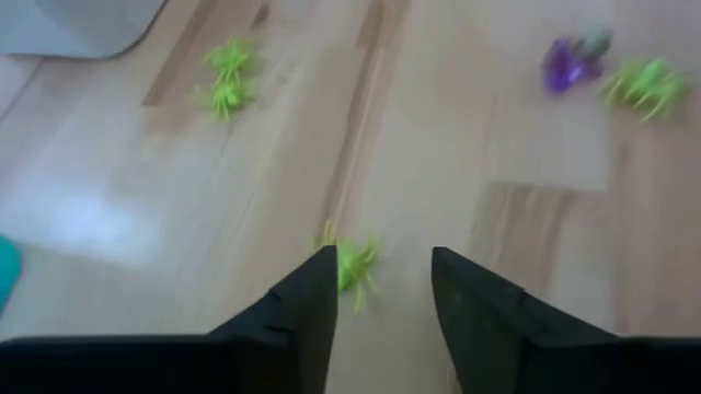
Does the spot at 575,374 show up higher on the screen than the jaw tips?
No.

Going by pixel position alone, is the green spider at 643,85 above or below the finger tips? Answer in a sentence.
In the picture, the green spider at 643,85 is above the finger tips.

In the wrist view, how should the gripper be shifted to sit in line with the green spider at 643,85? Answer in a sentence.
Move 4.1 inches to the right and 2.0 inches up to align with the green spider at 643,85.

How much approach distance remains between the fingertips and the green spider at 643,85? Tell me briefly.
Around 1.9 inches forward.

